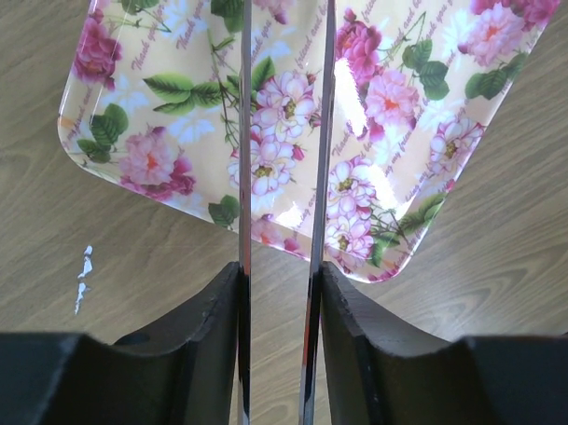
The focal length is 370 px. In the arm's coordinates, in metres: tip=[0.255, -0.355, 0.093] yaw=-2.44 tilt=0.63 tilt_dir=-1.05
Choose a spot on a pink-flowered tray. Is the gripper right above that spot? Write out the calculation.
Pink-flowered tray: pixel (427, 69)
Going straight down, the gripper lands at: (266, 224)
Error right in the picture ~ 0.094 m
Error up in the picture ~ 0.088 m
Picture right, in the arm's axes = (cos(yaw), sin(yaw)) = (cos(-2.44), sin(-2.44)) = (-0.764, -0.645)
Picture up, in the arm's axes = (-sin(yaw), cos(yaw)) = (0.645, -0.764)
Move = error right * picture right + error up * picture up = 0.094 * (-0.764, -0.645) + 0.088 * (0.645, -0.764) = (-0.015, -0.128) m
Target = tip + move = (0.255, -0.355) + (-0.015, -0.128) = (0.240, -0.483) m
Distance to move = sqrt((-0.015)**2 + (-0.128)**2) = 0.129 m
Lined up (within 0.02 m)? 0.129 >= 0.02, so no
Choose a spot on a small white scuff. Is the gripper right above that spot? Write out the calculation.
Small white scuff: pixel (88, 266)
Going straight down, the gripper lands at: (266, 224)
Error right in the picture ~ -0.110 m
Error up in the picture ~ -0.025 m
Picture right, in the arm's axes = (cos(yaw), sin(yaw)) = (cos(-2.44), sin(-2.44)) = (-0.764, -0.645)
Picture up, in the arm's axes = (-sin(yaw), cos(yaw)) = (0.645, -0.764)
Move = error right * picture right + error up * picture up = -0.110 * (-0.764, -0.645) + (-0.025) * (0.645, -0.764) = (0.068, 0.090) m
Target = tip + move = (0.255, -0.355) + (0.068, 0.090) = (0.323, -0.265) m
Distance to move = sqrt(0.068**2 + 0.090**2) = 0.113 m
Lined up (within 0.02 m)? 0.113 >= 0.02, so no
